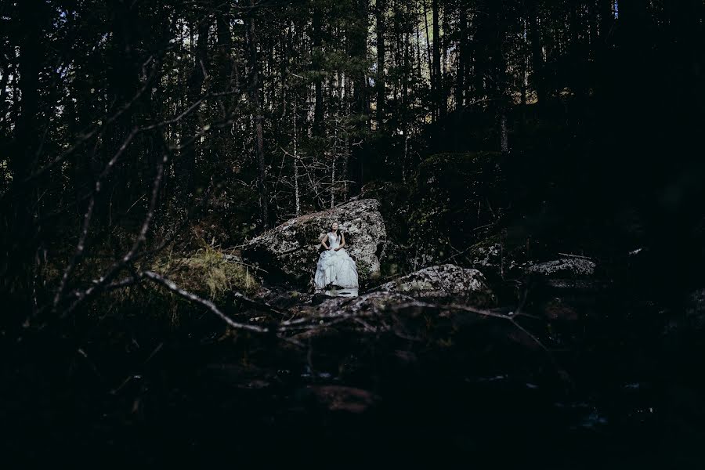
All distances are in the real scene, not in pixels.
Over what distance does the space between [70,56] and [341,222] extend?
25.4 ft

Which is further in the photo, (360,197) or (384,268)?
(360,197)

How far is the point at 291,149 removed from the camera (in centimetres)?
1568

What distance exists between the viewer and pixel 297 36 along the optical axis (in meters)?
15.7

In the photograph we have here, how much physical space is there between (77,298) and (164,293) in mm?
3942

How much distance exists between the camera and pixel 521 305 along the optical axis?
2.29 meters

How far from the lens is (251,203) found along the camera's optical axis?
14805mm

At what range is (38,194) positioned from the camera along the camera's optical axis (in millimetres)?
2949

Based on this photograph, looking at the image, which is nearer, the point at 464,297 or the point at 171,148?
the point at 171,148

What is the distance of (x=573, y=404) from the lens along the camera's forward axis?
3184mm

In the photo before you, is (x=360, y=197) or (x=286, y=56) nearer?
(x=360, y=197)

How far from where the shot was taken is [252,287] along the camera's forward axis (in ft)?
26.8

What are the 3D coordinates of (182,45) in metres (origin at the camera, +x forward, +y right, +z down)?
(3.14, -1.16, -1.28)

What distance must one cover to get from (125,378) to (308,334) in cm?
180

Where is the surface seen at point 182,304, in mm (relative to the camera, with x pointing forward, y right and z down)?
(6270, -2309, 940)

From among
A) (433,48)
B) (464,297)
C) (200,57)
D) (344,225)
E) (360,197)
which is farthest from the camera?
(433,48)

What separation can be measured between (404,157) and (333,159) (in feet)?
15.6

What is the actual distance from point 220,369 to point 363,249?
265 inches

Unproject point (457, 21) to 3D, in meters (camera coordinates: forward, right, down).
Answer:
(21.64, 4.93, -9.99)

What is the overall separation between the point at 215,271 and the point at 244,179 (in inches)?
352

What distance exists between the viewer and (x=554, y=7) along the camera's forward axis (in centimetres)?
1455

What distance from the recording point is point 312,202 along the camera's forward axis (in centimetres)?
1630

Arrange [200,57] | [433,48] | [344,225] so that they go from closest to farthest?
[200,57], [344,225], [433,48]
